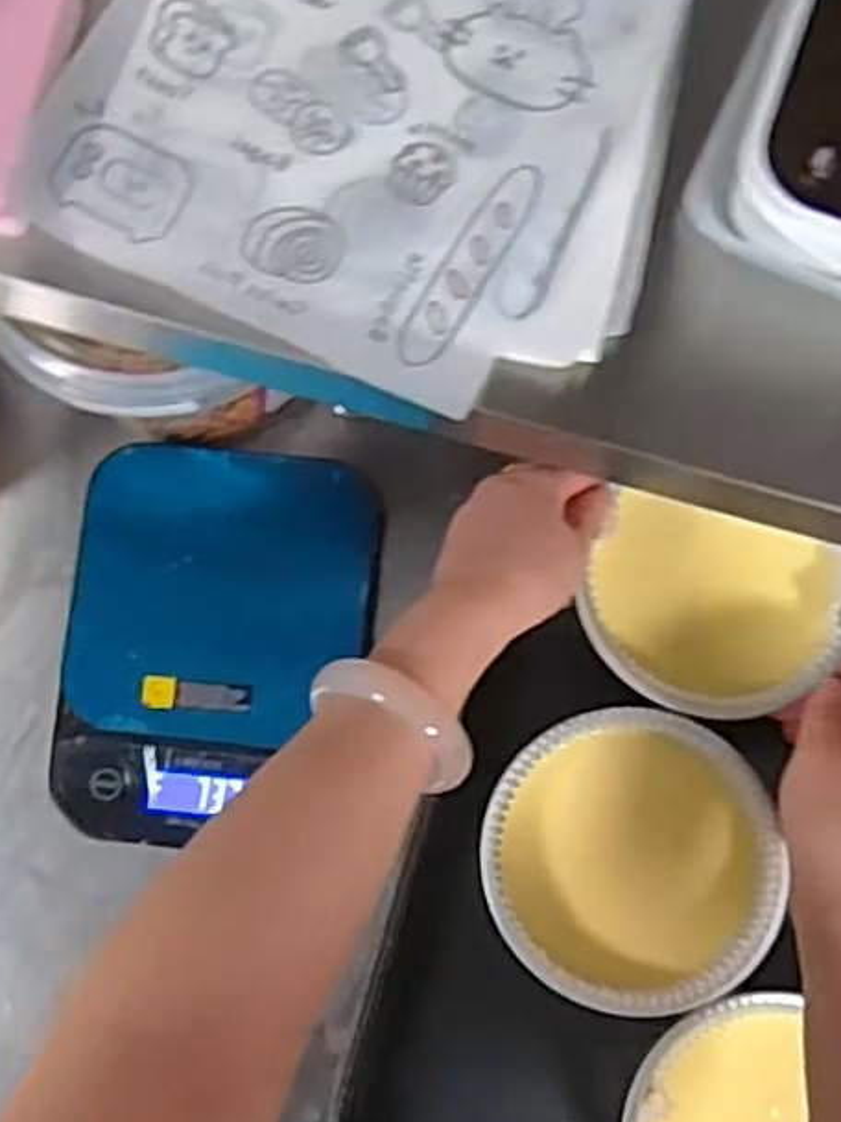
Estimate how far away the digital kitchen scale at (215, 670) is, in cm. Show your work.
Edges: (174, 444), (174, 847)
Physical span ~ 20.9 cm
Span in pixels = 847 - 444 = 403 px
Focal length ~ 1080 px
Distance from the camera = focal length * physical span / span in pixels = 1080 * 20.9 / 403 = 56.0 cm
